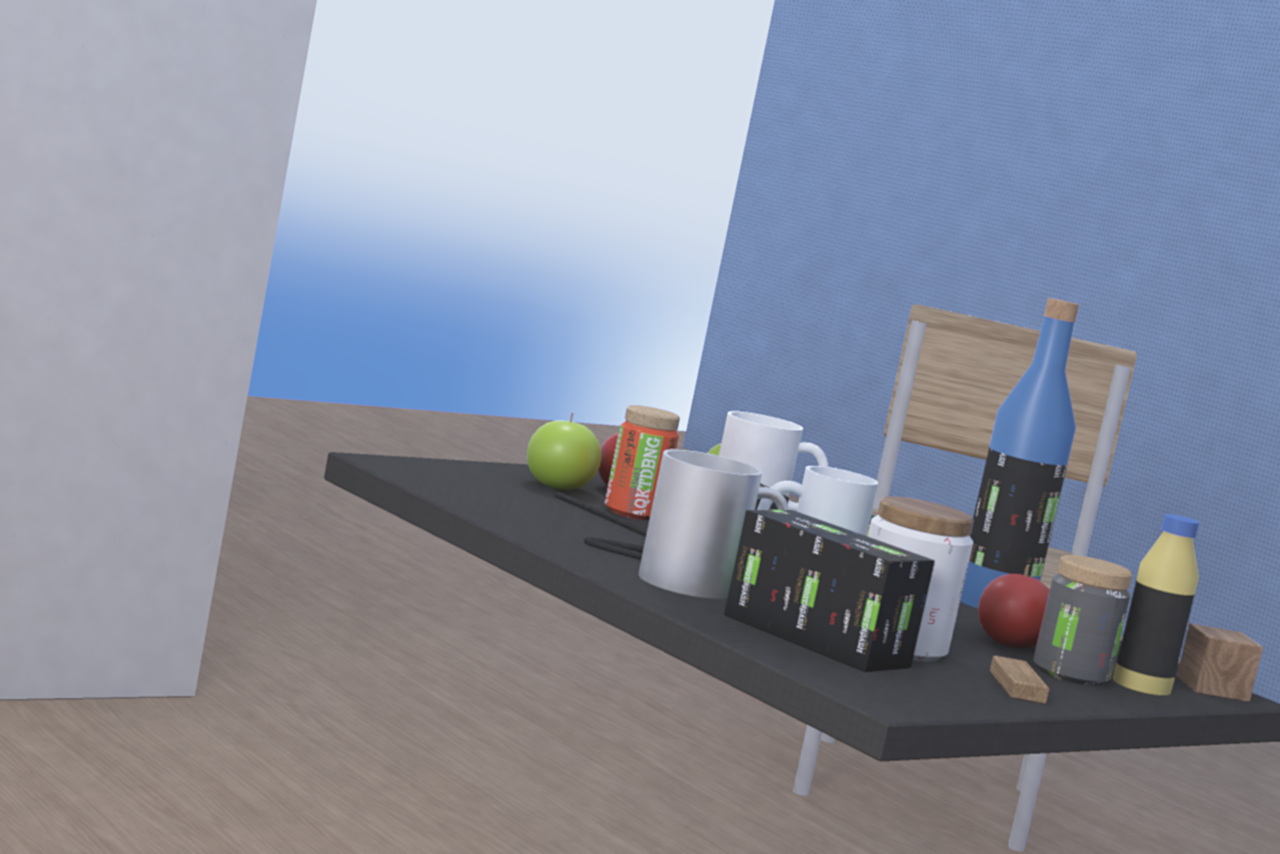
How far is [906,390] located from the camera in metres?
4.122

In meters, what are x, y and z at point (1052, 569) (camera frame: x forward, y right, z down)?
(3.893, 0.726, 0.251)

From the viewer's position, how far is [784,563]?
1823mm

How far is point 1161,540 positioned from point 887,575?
0.290 meters

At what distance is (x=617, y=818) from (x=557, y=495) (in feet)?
4.625

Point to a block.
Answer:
[1219, 662]

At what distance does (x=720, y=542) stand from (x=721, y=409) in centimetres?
544.7

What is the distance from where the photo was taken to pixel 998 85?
6.377 metres

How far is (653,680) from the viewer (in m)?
4.415

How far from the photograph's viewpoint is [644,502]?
7.239 feet

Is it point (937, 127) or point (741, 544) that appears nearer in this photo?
point (741, 544)

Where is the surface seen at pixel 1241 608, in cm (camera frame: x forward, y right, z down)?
(549.2, 149.3, 45.0)

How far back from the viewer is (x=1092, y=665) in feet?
6.136

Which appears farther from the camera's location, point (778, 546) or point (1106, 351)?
point (1106, 351)

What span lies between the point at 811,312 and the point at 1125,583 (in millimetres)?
5156

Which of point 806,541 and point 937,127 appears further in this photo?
point 937,127

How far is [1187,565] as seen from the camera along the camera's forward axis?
1887 mm

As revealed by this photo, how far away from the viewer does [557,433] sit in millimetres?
2260
